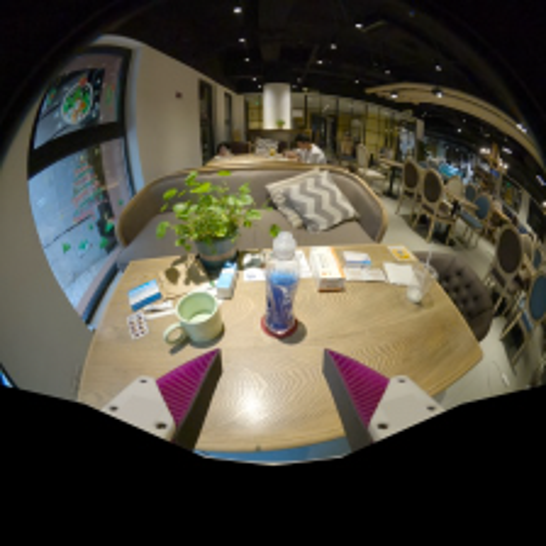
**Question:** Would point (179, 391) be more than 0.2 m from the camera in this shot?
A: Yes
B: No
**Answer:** B

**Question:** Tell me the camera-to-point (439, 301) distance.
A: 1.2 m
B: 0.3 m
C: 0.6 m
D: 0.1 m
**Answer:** C

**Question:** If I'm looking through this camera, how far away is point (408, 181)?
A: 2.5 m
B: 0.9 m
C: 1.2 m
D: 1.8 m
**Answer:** A

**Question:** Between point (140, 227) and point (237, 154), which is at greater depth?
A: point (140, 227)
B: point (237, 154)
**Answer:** B

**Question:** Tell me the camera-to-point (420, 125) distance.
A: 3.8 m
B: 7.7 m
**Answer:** A

